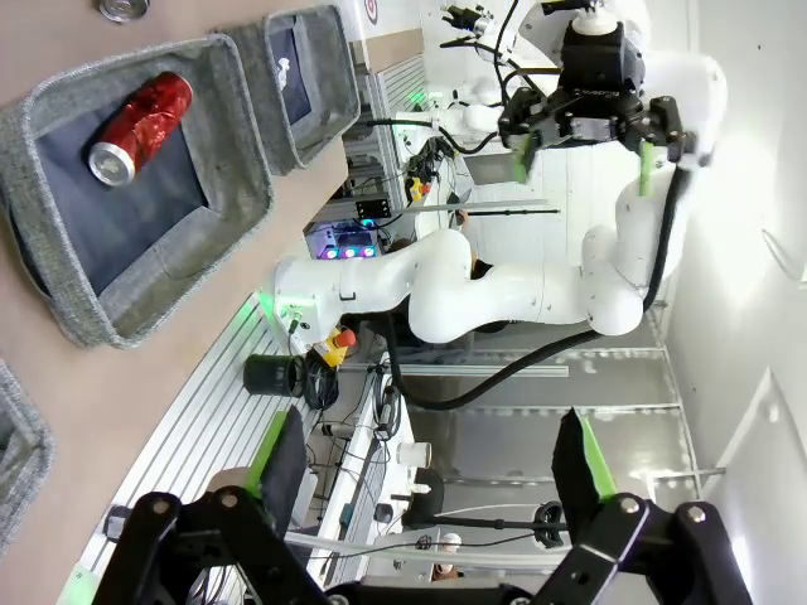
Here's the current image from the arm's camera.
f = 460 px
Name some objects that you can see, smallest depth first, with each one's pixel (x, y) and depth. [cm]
1. red soda can: [134, 135], 33.5 cm
2. gray fabric bin: [111, 266], 36.9 cm
3. gray fabric bin: [319, 102], 77.2 cm
4. black cylindrical cup: [262, 374], 83.2 cm
5. white paper cup: [418, 454], 141.2 cm

